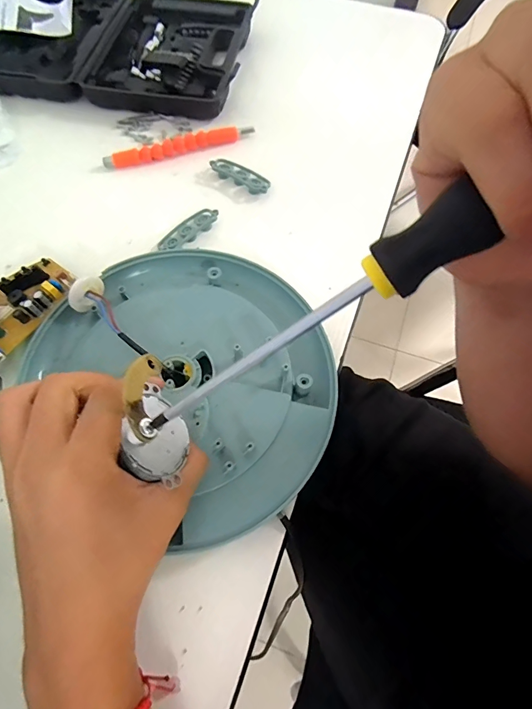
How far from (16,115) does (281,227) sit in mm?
340

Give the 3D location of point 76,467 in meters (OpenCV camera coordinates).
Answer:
(-0.088, 0.052, 0.182)

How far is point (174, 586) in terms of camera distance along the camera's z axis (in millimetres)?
269

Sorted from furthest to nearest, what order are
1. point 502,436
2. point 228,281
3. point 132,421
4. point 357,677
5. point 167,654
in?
point 357,677 > point 228,281 > point 502,436 > point 167,654 > point 132,421

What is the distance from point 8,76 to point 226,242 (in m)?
0.337

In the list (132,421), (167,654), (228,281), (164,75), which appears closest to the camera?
(132,421)

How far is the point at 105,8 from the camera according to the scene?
0.514m

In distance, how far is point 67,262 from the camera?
374 millimetres

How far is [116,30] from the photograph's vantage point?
49.2cm

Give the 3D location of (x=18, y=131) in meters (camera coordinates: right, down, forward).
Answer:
(-0.280, -0.253, 0.441)

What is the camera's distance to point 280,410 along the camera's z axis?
0.298m

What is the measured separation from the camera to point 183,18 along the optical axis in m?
0.512

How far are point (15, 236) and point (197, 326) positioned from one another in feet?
0.738

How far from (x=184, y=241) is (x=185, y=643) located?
32.5cm

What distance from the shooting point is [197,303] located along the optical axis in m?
0.342

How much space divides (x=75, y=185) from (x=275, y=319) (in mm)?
269

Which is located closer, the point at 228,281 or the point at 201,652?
the point at 201,652

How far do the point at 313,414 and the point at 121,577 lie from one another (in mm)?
164

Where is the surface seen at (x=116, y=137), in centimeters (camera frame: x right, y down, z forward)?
(-16.9, -24.5, 44.5)

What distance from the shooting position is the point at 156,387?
24.5 cm

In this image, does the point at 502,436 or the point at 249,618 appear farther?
the point at 502,436

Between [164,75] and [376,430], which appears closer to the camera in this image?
[376,430]

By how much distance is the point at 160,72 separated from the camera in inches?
18.72
